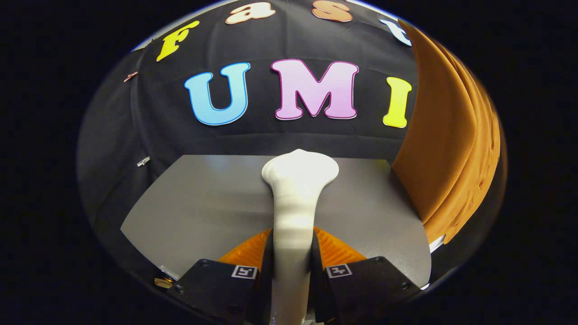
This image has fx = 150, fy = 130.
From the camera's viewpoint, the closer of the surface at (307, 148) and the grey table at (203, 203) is the grey table at (203, 203).
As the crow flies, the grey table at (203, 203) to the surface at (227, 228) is 72 millimetres.
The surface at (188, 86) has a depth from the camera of 445 millimetres.
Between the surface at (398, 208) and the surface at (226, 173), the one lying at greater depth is the surface at (226, 173).
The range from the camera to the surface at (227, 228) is 165 millimetres.
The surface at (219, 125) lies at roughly 587 millimetres from the camera.
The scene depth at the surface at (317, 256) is 88 millimetres.
